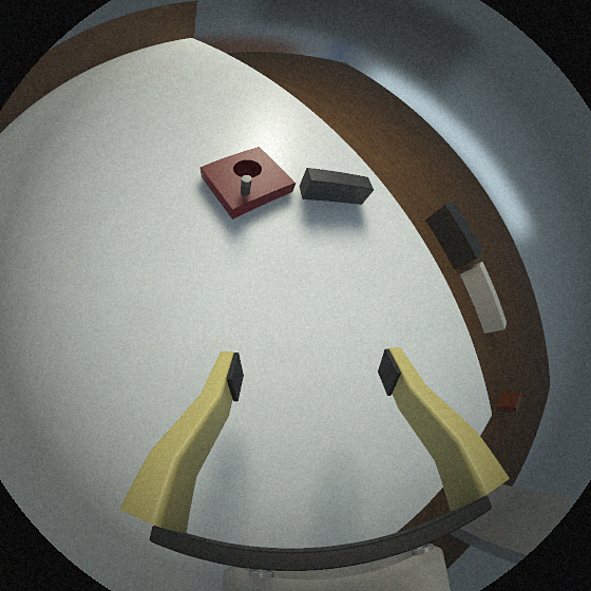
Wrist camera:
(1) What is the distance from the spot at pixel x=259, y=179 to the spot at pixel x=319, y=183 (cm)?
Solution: 5.3 centimetres
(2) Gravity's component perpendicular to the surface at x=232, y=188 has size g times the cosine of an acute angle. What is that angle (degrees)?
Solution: 0 deg
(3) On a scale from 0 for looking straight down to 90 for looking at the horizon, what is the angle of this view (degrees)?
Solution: 21 deg
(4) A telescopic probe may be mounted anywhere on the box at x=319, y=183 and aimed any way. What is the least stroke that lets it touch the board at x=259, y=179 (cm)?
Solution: 0.8 centimetres
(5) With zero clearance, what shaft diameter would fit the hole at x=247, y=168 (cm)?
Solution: 2.7 centimetres
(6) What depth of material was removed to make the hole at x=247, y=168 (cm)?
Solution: 1.2 centimetres
